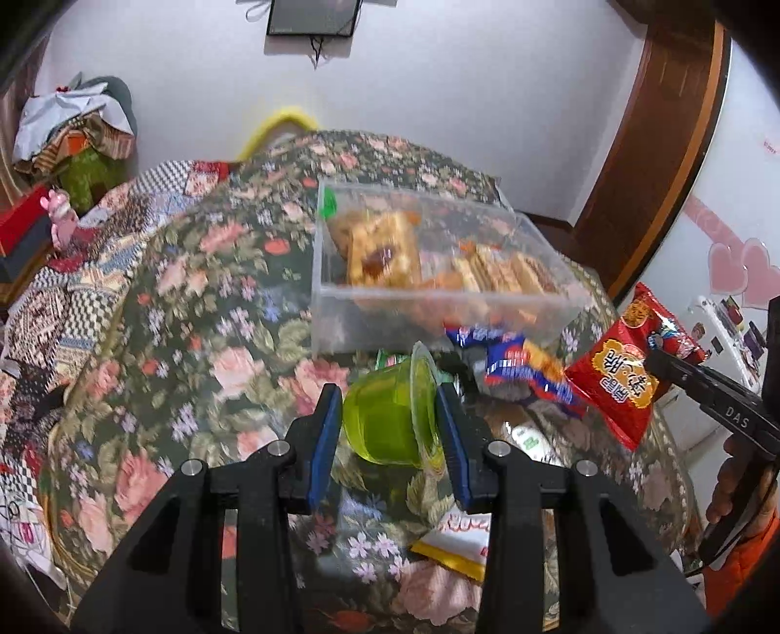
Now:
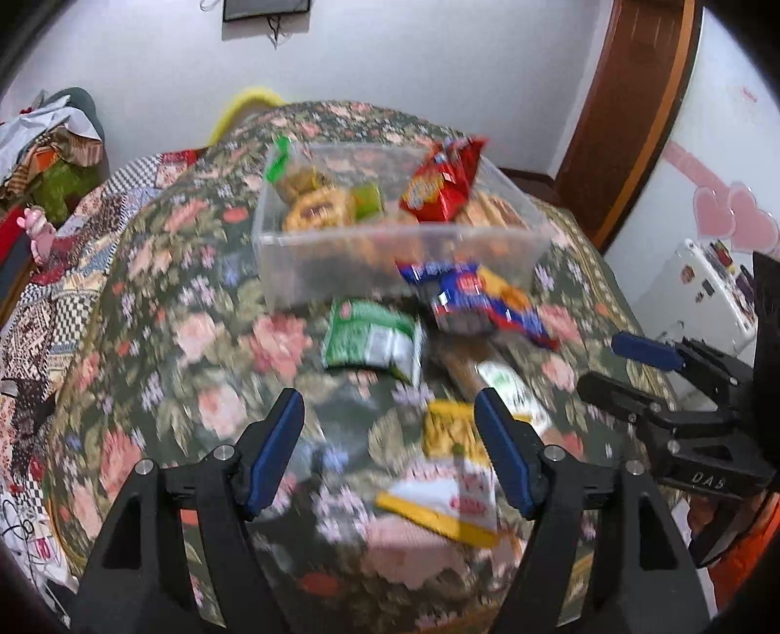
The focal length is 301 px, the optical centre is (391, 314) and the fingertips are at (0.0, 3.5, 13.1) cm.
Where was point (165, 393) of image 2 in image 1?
[199, 427]
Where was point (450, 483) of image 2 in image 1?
[482, 534]
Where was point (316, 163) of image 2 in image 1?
[363, 208]
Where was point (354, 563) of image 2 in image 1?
[386, 602]
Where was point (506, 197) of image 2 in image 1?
[541, 257]
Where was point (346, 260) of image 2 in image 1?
[396, 316]
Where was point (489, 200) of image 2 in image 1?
[525, 261]
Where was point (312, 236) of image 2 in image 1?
[371, 293]
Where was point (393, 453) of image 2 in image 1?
[428, 505]
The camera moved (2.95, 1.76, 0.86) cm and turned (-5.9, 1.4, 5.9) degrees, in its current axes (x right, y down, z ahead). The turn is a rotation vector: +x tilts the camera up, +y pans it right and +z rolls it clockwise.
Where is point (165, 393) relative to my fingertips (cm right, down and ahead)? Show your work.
Same point in image 1: (199, 427)
Lens distortion: too large to triangulate
Depth by eye ≈ 15.7 cm
Right of the camera ≈ -15.5 cm
Down from the camera ≈ 5.4 cm
From the fingertips = (right, down, depth) - fingertips = (-15.5, 5.4, 15.7) - (0.0, 3.5, 13.1) = (-15.5, 1.9, 2.6) cm
Between the fingers? no
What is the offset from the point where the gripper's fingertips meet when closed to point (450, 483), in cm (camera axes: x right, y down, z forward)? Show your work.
Same point in image 1: (482, 534)
Lens distortion: too large to triangulate
Depth by eye ≈ 13.6 cm
Right of the camera ≈ 3.1 cm
Down from the camera ≈ 8.7 cm
From the fingertips = (right, down, depth) - fingertips = (3.1, 8.7, 13.6) - (0.0, 3.5, 13.1) = (3.1, 5.2, 0.5) cm
Between the fingers? no
